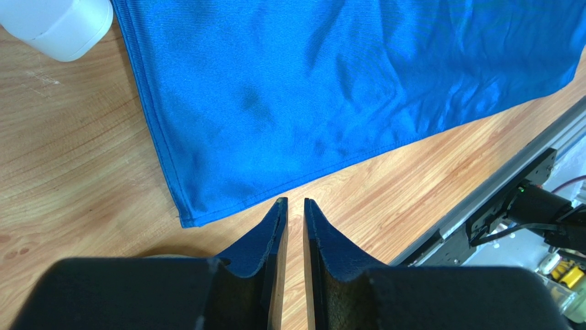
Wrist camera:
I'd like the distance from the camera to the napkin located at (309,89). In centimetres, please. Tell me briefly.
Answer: From the lens, the napkin located at (309,89) is about 20 centimetres away.
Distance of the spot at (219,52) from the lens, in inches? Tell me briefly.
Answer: The depth of the spot at (219,52) is 6 inches.
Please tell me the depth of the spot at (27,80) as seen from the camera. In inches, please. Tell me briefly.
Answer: The distance between the lens and the spot at (27,80) is 5 inches.
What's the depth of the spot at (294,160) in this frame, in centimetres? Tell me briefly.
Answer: Looking through the camera, the spot at (294,160) is about 21 centimetres away.
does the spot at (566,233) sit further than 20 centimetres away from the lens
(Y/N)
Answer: Y
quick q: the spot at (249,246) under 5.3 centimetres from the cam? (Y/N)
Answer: N
